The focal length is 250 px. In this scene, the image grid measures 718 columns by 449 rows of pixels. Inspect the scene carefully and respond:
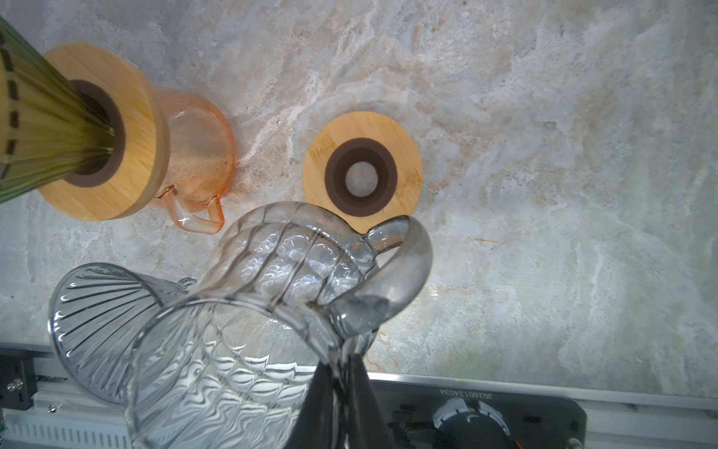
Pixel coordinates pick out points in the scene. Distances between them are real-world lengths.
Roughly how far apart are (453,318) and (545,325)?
80 mm

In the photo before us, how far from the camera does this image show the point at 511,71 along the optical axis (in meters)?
0.21

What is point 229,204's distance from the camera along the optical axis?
0.838 feet

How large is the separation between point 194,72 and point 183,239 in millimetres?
157

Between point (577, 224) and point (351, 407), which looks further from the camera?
point (577, 224)

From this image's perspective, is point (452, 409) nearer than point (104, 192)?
No

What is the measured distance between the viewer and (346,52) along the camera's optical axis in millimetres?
224

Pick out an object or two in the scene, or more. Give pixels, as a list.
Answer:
- clear glass pitcher [233, 350]
- orange glass carafe [198, 155]
- loose wooden collar ring [363, 167]
- green ribbed dripper [38, 128]

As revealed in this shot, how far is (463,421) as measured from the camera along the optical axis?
21.9cm

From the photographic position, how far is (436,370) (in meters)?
0.25

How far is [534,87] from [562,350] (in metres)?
0.22

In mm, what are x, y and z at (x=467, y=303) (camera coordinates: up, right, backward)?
(-69, 119, -235)

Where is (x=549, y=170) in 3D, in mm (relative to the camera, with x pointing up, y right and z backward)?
(43, 178, -213)

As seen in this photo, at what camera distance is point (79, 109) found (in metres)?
0.13

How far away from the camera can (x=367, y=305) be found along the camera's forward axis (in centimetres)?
8.5

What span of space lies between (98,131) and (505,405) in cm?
36.4

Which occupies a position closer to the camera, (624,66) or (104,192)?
(104,192)

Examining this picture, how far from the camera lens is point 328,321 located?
87 millimetres
